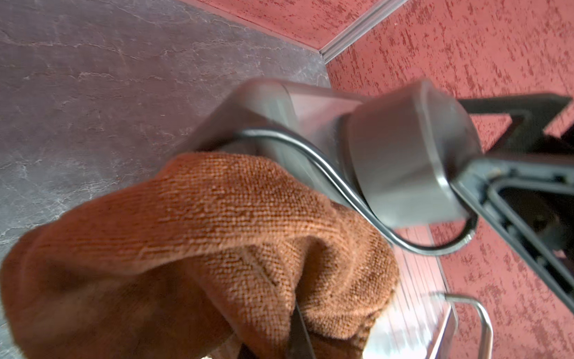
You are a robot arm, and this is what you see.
Q1. What is the depth value of the point at column 217, row 172? Answer in inches. Number only.
A1. 2.7

Q2. What's the distance from my viewpoint to the point at column 420, row 129? Answer in inches. Number only.
A2. 4.4

Q3. How much distance separates the camera from the point at column 511, row 86? Answer in inches. Number only.
A3. 20.6

Q4. Could you estimate how far the point at column 217, row 48 is from the camera? Answer in inches. Number only.
A4. 17.7

Q5. Taking 37in as the threshold, is the point at column 258, row 73 beyond it from the camera? Answer yes or no.
A5. No

Q6. Could you estimate how far the point at column 211, row 29 is from the camera? Answer in inches. Number only.
A6. 17.8

